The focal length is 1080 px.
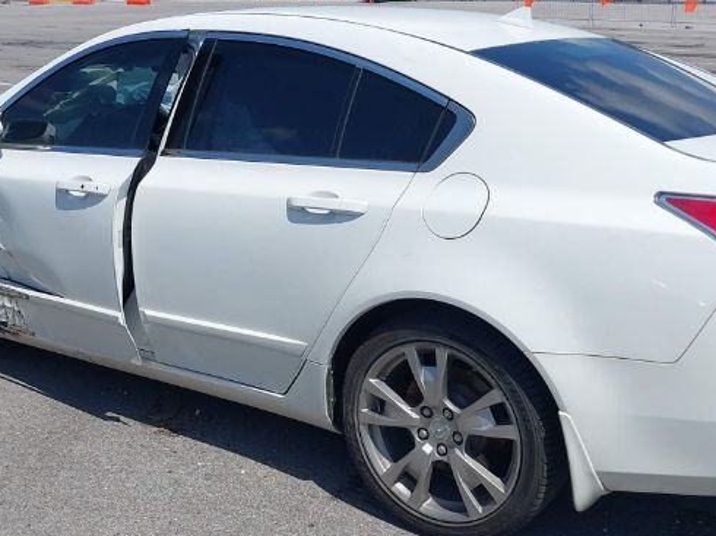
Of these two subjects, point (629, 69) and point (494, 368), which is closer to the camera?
point (494, 368)

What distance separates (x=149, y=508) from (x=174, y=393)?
3.63 feet

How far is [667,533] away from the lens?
12.2ft

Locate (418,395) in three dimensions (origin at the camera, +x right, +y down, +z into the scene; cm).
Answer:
(21, 43, 367)

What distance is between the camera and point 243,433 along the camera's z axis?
15.0 feet

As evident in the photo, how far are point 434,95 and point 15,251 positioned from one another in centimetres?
207

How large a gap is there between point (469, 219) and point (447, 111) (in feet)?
1.35

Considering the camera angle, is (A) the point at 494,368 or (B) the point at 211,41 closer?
(A) the point at 494,368

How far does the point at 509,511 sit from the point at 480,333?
1.93ft

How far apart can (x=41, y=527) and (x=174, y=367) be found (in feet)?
2.70

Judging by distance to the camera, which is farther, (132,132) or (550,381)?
(132,132)

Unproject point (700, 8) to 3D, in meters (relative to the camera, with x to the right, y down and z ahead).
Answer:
(11.61, -8.81, 36.95)

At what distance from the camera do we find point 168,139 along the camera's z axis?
422 centimetres

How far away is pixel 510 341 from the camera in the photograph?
3.33 meters

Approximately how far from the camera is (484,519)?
11.6 ft

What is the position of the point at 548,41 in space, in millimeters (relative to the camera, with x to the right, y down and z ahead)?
(715, -849, 4083)

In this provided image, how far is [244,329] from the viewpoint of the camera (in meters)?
3.96

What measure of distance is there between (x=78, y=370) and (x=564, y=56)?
280 centimetres

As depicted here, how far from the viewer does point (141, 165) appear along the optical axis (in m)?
4.21

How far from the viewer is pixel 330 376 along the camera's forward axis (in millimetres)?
3817

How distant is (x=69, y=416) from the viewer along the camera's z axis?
15.5 feet
